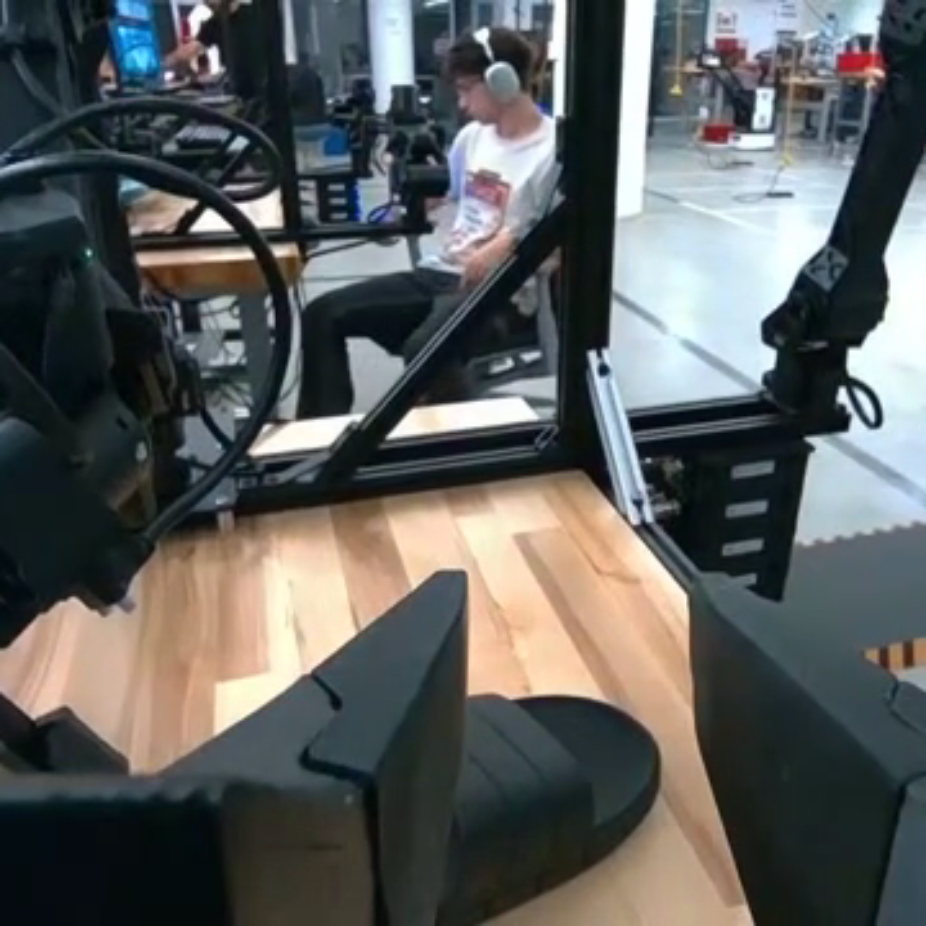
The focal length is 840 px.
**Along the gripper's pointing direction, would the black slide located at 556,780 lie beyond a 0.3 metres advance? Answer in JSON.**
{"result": false}

